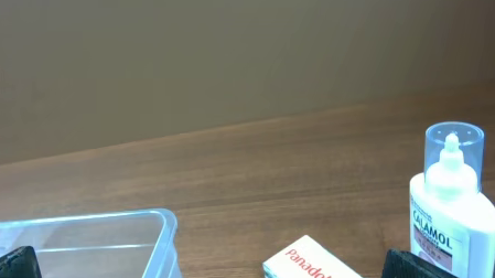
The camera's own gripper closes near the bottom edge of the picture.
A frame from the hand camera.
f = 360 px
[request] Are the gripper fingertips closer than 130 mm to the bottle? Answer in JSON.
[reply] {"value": false}
